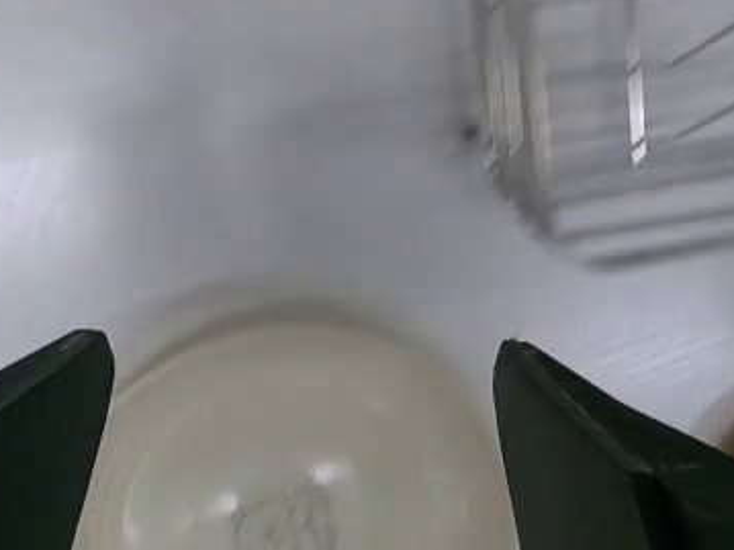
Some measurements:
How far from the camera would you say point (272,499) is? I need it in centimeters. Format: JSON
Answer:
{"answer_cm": 35.0}
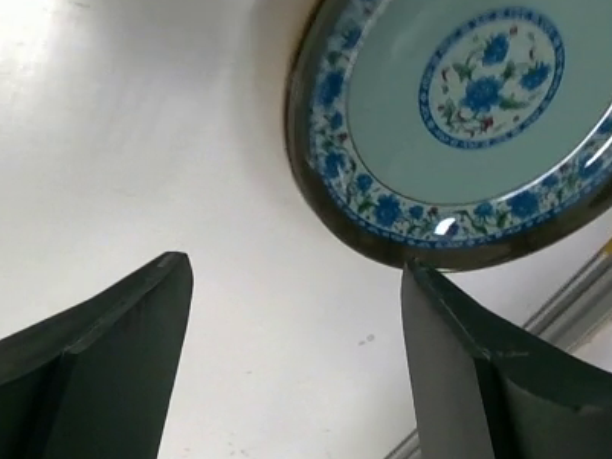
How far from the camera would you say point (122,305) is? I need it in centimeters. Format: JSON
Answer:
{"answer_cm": 10.9}
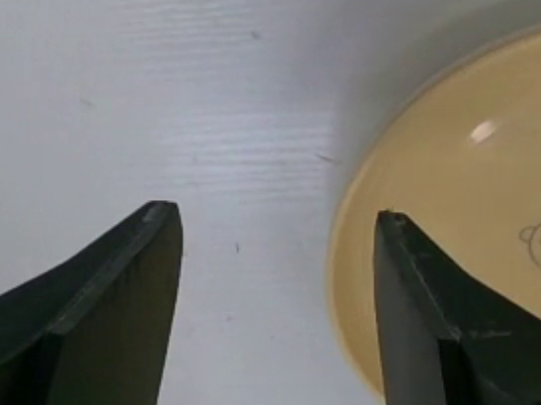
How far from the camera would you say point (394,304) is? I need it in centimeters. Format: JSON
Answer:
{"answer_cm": 11.3}
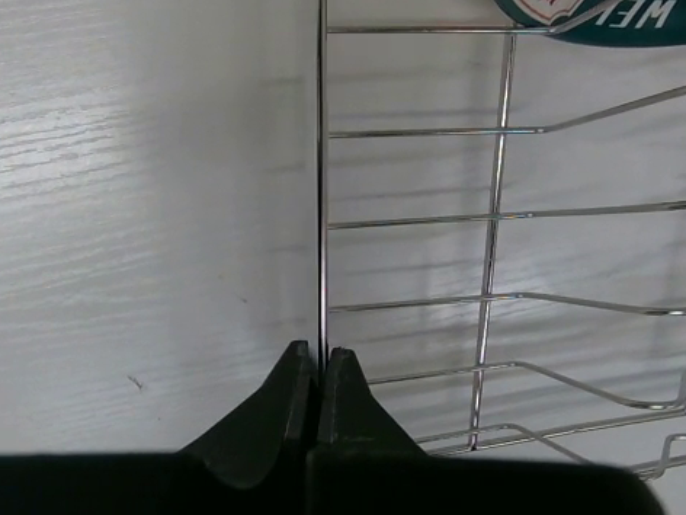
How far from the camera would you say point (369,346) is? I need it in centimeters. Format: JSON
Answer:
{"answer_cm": 23.7}
